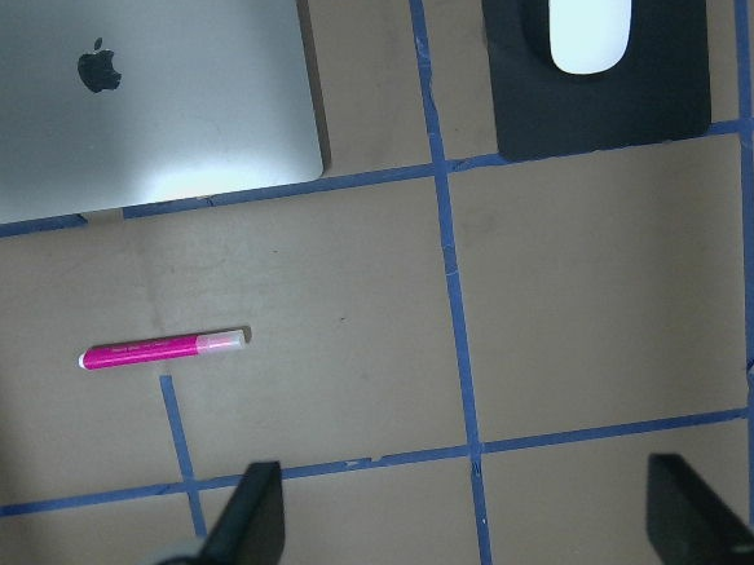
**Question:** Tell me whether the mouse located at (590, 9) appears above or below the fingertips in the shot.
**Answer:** above

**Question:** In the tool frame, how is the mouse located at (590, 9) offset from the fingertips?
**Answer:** 10.8 cm to the right / 19.9 cm up / 28.3 cm forward

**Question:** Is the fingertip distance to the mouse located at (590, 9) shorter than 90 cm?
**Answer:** yep

